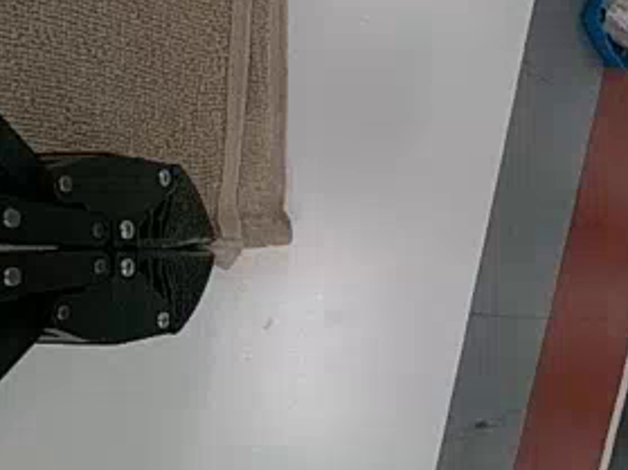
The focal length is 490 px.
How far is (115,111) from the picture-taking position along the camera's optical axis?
0.647 ft

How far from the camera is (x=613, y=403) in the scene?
7.510 ft

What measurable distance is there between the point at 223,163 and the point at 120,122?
4.4 centimetres

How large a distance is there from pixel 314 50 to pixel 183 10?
0.068 meters

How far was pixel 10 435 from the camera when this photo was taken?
208mm

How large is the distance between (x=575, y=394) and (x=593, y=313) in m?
0.377

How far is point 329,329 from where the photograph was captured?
11.03 inches

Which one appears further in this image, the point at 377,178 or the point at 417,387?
the point at 417,387

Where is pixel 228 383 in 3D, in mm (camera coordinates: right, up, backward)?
(-42, -75, -253)

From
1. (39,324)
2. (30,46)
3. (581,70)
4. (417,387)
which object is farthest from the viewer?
(581,70)

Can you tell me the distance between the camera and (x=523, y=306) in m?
1.726

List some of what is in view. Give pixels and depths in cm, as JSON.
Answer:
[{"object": "blue bin", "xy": [602, 30], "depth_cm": 162.0}]

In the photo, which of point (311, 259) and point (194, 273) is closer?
point (194, 273)

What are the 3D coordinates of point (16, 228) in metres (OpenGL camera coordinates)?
(-0.070, 0.001, -0.126)

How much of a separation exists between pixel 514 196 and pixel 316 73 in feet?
4.956

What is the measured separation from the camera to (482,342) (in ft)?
5.354

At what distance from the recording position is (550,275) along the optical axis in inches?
70.62

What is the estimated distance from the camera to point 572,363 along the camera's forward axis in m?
1.998
